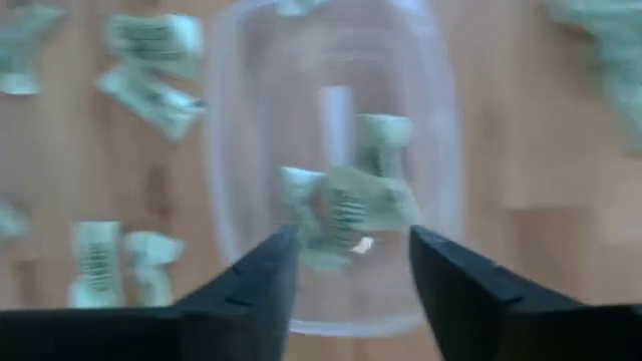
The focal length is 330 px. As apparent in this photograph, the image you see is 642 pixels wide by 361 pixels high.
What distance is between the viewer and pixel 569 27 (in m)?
0.157

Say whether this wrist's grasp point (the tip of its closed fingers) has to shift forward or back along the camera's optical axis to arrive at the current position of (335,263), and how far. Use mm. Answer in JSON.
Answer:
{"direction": "forward", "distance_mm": 72}

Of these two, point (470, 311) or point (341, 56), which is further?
point (341, 56)

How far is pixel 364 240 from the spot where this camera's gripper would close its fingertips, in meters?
0.070

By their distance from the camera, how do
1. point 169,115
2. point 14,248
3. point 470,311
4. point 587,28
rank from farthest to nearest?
point 14,248, point 169,115, point 587,28, point 470,311

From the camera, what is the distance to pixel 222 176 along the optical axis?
0.623 ft

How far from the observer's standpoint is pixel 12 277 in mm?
219

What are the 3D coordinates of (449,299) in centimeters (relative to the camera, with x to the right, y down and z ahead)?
(3.0, 2.8, 7.8)

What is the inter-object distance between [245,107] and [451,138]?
11.4 centimetres

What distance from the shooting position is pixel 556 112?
159mm

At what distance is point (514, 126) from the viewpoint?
163mm

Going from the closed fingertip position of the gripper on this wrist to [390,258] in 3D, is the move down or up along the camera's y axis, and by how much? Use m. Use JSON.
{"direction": "down", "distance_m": 0.023}

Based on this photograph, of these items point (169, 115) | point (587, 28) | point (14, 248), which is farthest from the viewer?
point (14, 248)

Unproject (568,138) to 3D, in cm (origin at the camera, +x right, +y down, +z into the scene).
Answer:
(11.9, -2.1, 15.9)

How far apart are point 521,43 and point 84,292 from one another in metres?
0.291

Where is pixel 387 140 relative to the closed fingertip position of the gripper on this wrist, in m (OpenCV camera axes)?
(0.019, -0.039, 0.052)

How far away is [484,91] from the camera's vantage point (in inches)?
6.48

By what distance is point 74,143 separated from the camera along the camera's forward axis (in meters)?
0.206

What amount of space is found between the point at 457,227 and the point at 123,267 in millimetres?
202

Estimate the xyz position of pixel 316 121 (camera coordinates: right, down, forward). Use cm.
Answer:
(-0.6, -3.3, 17.9)

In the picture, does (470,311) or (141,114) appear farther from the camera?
(141,114)

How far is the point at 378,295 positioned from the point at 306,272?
42mm

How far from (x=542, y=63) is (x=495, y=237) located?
89 millimetres

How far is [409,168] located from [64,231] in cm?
22.2

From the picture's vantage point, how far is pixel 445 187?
0.557 feet

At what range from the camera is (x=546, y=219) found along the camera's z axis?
0.533 ft

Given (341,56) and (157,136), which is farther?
(157,136)
